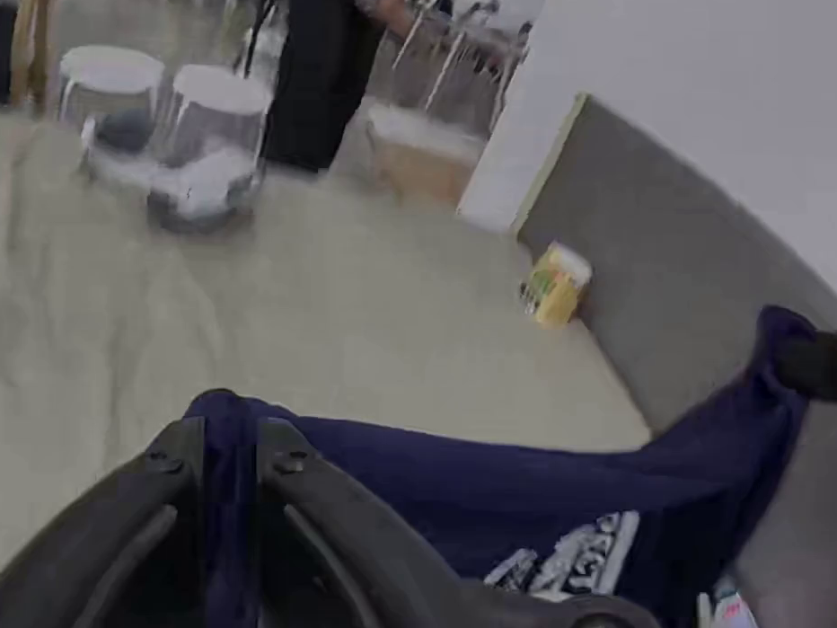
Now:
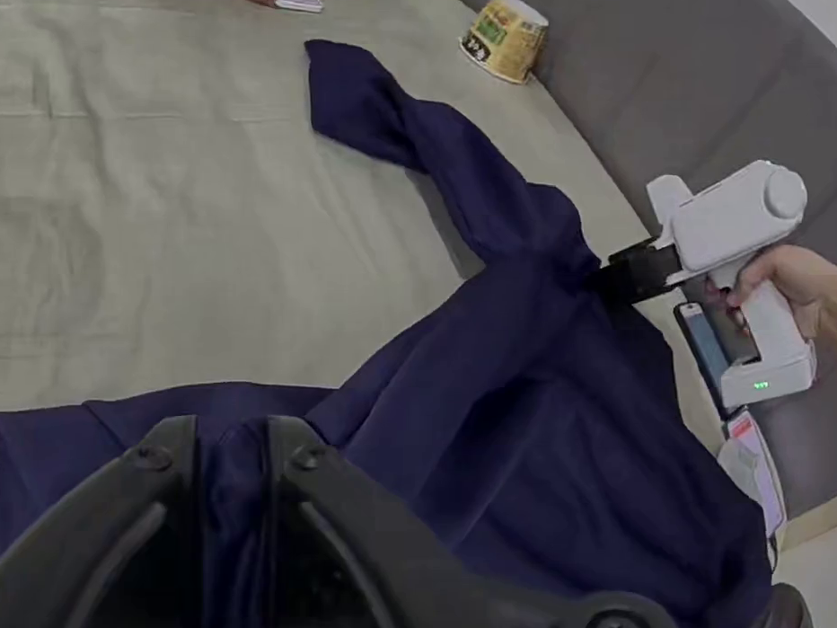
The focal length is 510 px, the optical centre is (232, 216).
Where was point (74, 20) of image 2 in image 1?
[221, 273]
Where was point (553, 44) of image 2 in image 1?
[596, 292]
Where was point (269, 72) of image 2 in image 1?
[369, 333]
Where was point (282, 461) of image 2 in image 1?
on the gripper
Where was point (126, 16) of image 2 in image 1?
[260, 274]
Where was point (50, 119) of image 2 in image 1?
[213, 367]
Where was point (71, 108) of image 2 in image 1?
[227, 359]
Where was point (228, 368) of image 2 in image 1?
hidden
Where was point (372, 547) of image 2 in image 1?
on the gripper
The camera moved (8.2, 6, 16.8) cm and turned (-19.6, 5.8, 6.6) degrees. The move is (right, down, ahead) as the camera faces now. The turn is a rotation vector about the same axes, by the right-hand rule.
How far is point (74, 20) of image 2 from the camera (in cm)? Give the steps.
In image 1: (221, 273)
Lens distortion: too large to triangulate
Estimated depth: about 51.5 cm
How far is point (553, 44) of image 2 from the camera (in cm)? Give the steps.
In image 1: (596, 292)
Lens distortion: too large to triangulate
Estimated depth: about 71.9 cm
